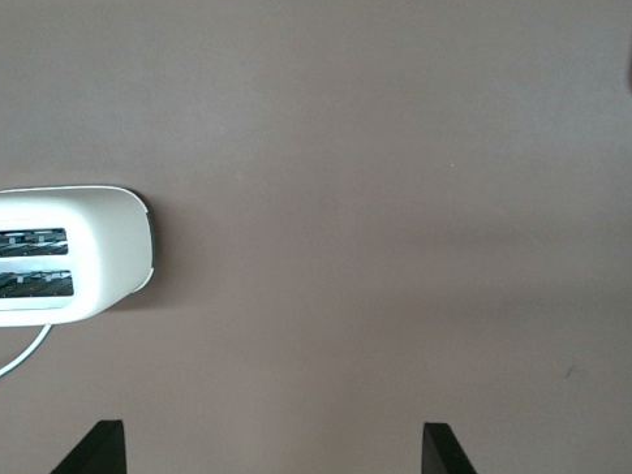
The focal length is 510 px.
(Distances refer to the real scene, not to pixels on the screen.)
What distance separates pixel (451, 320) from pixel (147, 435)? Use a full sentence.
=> Measured in 3D, the distance from pixel (451, 320) to pixel (147, 435) is 43.3 centimeters.
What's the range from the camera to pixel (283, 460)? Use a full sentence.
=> The camera sees pixel (283, 460) at a depth of 66.9 centimeters.
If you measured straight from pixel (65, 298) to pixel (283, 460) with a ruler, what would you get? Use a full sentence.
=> A straight line from pixel (65, 298) to pixel (283, 460) would be 36.3 centimeters long.
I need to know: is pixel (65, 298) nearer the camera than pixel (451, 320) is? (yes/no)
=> Yes
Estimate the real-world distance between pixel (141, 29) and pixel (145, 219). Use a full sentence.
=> Pixel (141, 29) and pixel (145, 219) are 22.3 centimeters apart.
